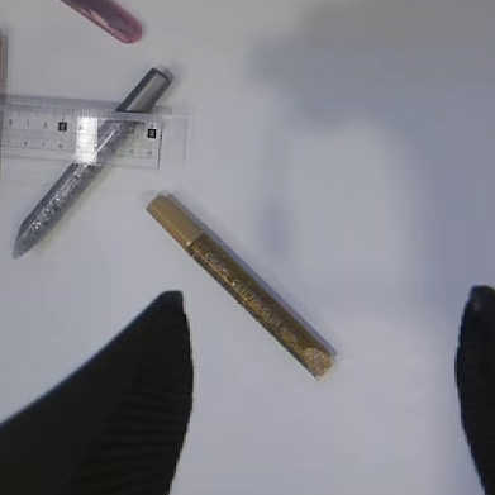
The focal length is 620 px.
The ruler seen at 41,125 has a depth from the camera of 34 cm.
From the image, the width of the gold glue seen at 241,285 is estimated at 2 cm.
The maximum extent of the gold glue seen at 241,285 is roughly 13 cm.
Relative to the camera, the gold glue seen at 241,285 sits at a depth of 33 cm.
